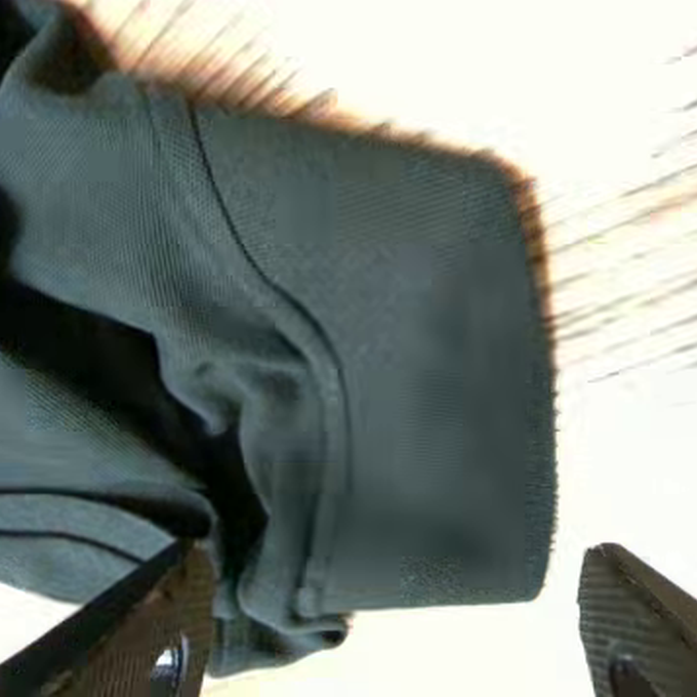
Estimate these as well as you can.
fingertip-to-garment seen at (159, 315) distance ... 8.6 centimeters.
